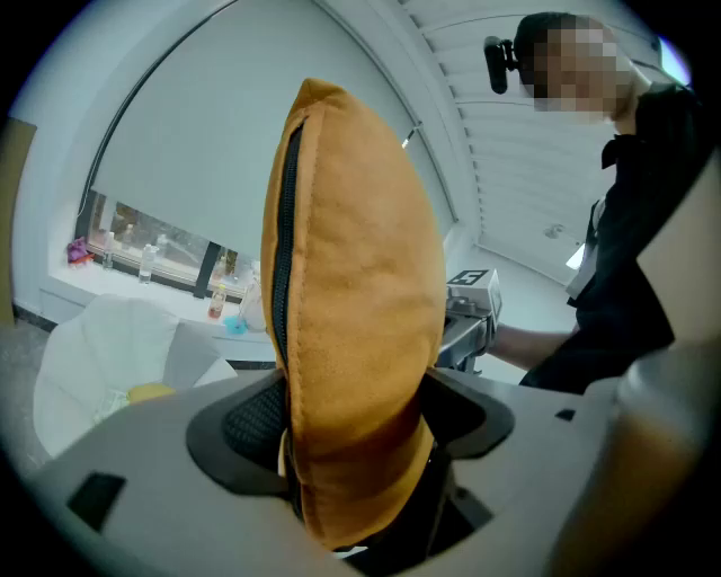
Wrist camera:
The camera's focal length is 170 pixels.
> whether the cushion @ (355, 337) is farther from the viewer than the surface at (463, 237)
No.
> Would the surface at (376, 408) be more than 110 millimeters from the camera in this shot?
No.
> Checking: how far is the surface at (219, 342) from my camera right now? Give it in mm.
845 millimeters.
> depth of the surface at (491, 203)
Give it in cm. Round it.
204 centimeters.
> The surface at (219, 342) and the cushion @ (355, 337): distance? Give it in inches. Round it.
47 inches.
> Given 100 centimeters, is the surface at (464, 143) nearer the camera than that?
No.
